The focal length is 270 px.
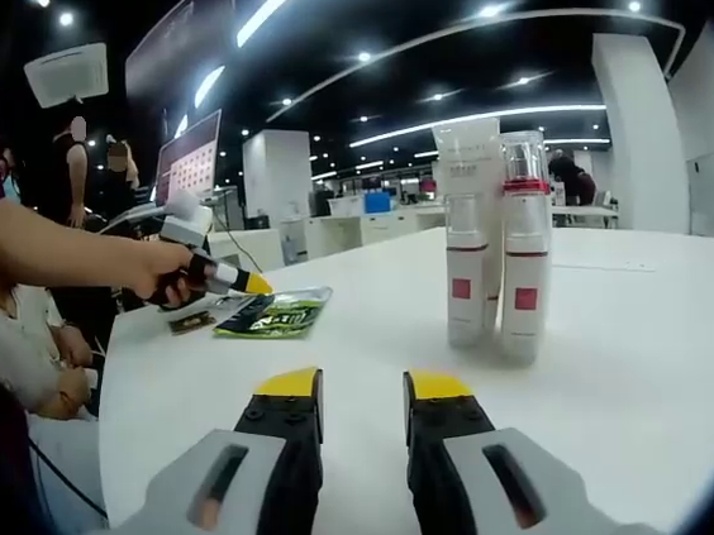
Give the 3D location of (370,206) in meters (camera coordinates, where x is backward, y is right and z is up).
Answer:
(-3.123, 0.157, 0.721)

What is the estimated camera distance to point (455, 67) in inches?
106.93

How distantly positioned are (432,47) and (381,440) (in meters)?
3.642

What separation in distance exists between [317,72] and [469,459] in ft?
12.915

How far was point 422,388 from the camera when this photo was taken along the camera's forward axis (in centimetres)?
9.3

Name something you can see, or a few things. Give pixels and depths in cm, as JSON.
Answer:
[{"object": "sachet", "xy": [276, 318], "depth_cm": 30.0}]

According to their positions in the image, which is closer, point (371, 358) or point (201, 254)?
point (371, 358)

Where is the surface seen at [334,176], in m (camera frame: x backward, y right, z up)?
(-5.333, -0.466, 1.891)

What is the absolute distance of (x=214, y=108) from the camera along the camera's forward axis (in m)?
3.248

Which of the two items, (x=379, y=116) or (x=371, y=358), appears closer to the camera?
(x=371, y=358)

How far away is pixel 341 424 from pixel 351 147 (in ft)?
18.950

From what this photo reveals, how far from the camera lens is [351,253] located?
0.668 metres

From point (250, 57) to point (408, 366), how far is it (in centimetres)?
358.6

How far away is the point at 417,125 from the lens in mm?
4528

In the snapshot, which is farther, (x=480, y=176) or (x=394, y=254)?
(x=394, y=254)

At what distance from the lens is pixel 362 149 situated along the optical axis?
17.230 feet

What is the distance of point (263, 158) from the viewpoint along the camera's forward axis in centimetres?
435.9

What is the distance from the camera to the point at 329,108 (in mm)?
4074
